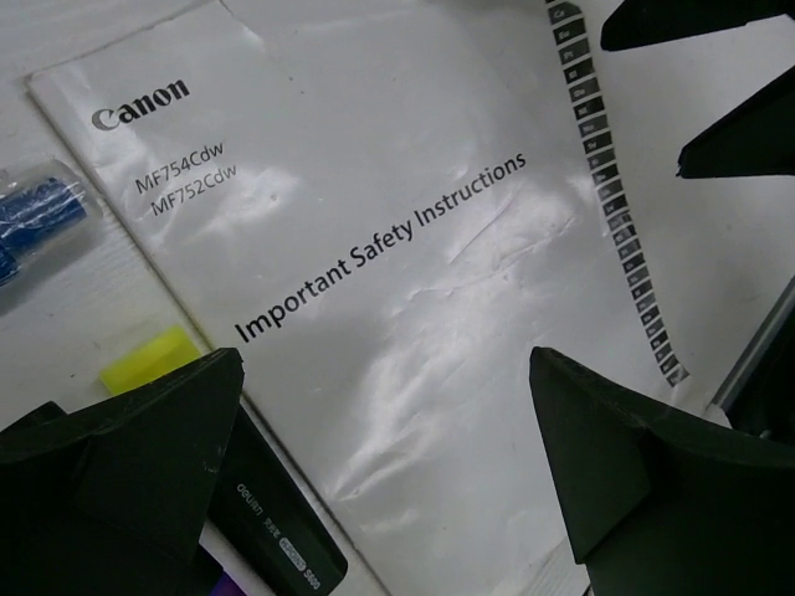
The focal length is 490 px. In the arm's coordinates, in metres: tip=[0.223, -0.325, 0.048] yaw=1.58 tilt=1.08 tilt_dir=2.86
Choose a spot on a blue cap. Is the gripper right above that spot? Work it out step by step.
Blue cap: at (40, 211)
Spot straight below the gripper: (338, 359)
Offset right in the image ~ -0.091 m
Offset up in the image ~ 0.037 m
Image right, in the arm's axes = (cos(yaw), sin(yaw)) = (cos(1.58), sin(1.58)) = (-0.009, 1.000)
Image up, in the arm's axes = (-sin(yaw), cos(yaw)) = (-1.000, -0.009)
Move = offset right * image right + offset up * image up = -0.091 * (-0.009, 1.000) + 0.037 * (-1.000, -0.009) = (-0.036, -0.091) m
New position = tip + move = (0.223, -0.325) + (-0.036, -0.091) = (0.187, -0.416) m
Length of the move = sqrt((-0.036)**2 + (-0.091)**2) = 0.098 m
Lined up (within 0.02 m)? 0.098 >= 0.02, so no
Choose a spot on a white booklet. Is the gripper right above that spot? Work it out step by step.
White booklet: at (338, 189)
Spot straight below the gripper: (338, 359)
Offset right in the image ~ -0.001 m
Offset up in the image ~ 0.065 m
Image right, in the arm's axes = (cos(yaw), sin(yaw)) = (cos(1.58), sin(1.58)) = (-0.009, 1.000)
Image up, in the arm's axes = (-sin(yaw), cos(yaw)) = (-1.000, -0.009)
Move = offset right * image right + offset up * image up = -0.001 * (-0.009, 1.000) + 0.065 * (-1.000, -0.009) = (-0.065, -0.002) m
New position = tip + move = (0.223, -0.325) + (-0.065, -0.002) = (0.158, -0.327) m
Length of the move = sqrt((-0.065)**2 + (-0.002)**2) = 0.065 m
Lined up (within 0.02 m)? 0.065 >= 0.02, so no
